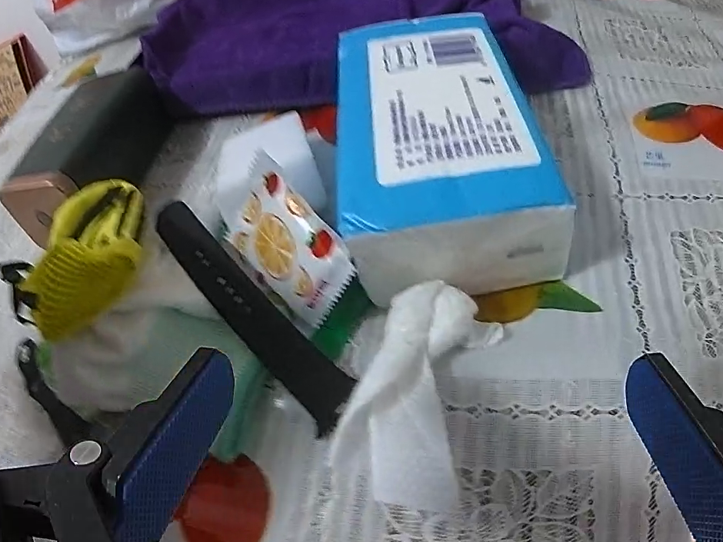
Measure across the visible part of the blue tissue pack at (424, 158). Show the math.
Real span ≈ 8.5 cm
Edges: (336, 170), (546, 143)
Span in pixels = √((546 - 336)² + (170 - 143)²) = 212 px
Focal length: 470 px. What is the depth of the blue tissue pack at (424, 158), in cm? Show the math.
Depth = focal length × real span / span in pixels = 470 × 8.5 / 212 = 18.8 cm
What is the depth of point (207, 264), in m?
0.196
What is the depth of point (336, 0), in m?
0.435
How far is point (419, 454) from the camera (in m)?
0.151
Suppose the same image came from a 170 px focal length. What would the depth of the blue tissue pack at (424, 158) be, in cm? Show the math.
Depth = focal length × real span / span in pixels = 170 × 8.5 / 212 = 6.8 cm
